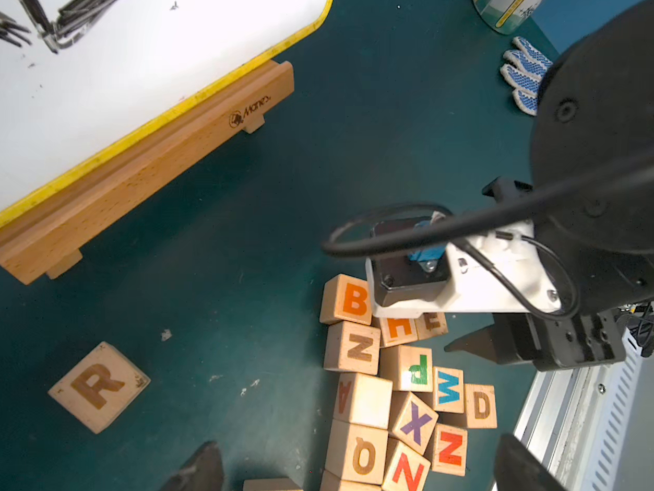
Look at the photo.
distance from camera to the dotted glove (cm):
42.5
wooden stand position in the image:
(x=144, y=172)
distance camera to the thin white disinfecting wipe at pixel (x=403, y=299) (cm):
Not in view.
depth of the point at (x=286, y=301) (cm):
25.4
